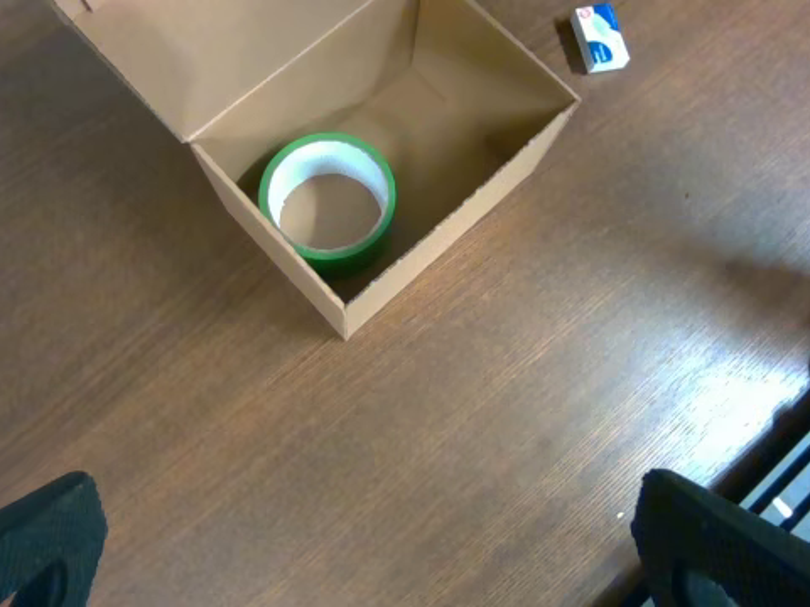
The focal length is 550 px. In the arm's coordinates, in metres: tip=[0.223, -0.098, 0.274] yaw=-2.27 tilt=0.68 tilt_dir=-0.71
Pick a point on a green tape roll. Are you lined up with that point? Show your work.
Green tape roll: pixel (319, 154)
Where the gripper would land if lowered straight down: (367, 448)
Error right in the picture ≈ -0.038 m
Error up in the picture ≈ 0.202 m
Picture right, in the arm's axes = (cos(yaw), sin(yaw)) = (cos(-2.27), sin(-2.27)) = (-0.644, -0.765)
Picture up, in the arm's axes = (-sin(yaw), cos(yaw)) = (0.765, -0.644)
Move = error right × picture right + error up × picture up = -0.038 × (-0.644, -0.765) + 0.202 × (0.765, -0.644) = (0.179, -0.101) m
New position = tip + move = (0.223, -0.098) + (0.179, -0.101) = (0.402, -0.199) m
Distance to move = √(0.179² + (-0.101)²) = 0.206 m
Lined up (within 0.02 m)? 0.206 ≥ 0.02, so no
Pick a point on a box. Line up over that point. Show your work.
Box: pixel (604, 53)
Where the gripper would land if lowered straight down: (367, 448)
Error right in the picture ≈ 0.183 m
Error up in the picture ≈ 0.305 m
Picture right, in the arm's axes = (cos(yaw), sin(yaw)) = (cos(-2.27), sin(-2.27)) = (-0.644, -0.765)
Picture up, in the arm's axes = (-sin(yaw), cos(yaw)) = (0.765, -0.644)
Move = error right × picture right + error up × picture up = 0.183 × (-0.644, -0.765) + 0.305 × (0.765, -0.644) = (0.115, -0.336) m
New position = tip + move = (0.223, -0.098) + (0.115, -0.336) = (0.338, -0.434) m
Distance to move = √(0.115² + (-0.336)²) = 0.355 m
Already lined up (within 0.02 m)? 0.355 ≥ 0.02, so no
